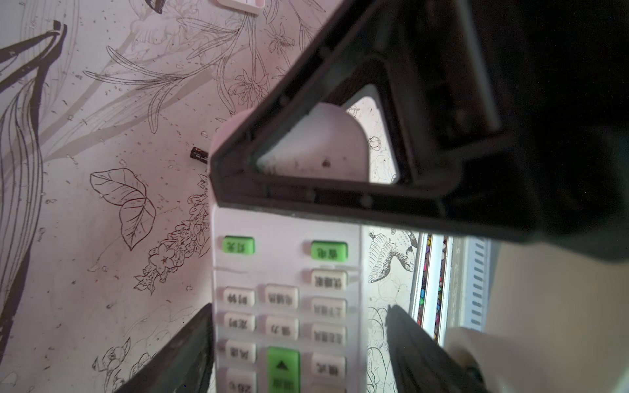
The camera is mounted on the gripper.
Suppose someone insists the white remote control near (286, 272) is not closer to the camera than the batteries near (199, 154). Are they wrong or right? wrong
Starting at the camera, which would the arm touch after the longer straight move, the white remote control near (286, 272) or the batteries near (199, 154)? the batteries
